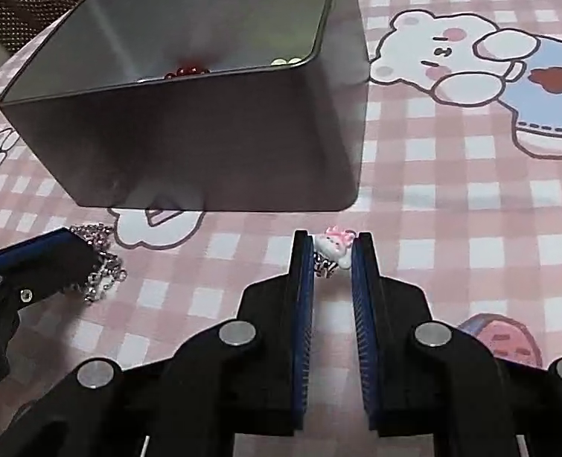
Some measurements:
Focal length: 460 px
Prompt: Order the surface at (205,163) and the surface at (427,393) by distance to the camera: which is closest?
Response: the surface at (427,393)

Prompt: Of the surface at (547,118) and the surface at (128,21), which one is farther from the camera?
Response: the surface at (128,21)

Prompt: Which one is more distant from the lens: the surface at (251,173) or the surface at (440,391)?
Response: the surface at (251,173)

Prompt: So how far away from us is the surface at (30,116) in this picture? No need to be exact.
Response: about 16 cm

Prompt: Please give distance of the surface at (251,173) from the surface at (547,118). No need to be exact.
Response: about 12 cm

Prompt: How far from the surface at (128,21) is the surface at (30,116)? No need to be exact.
Response: about 9 cm

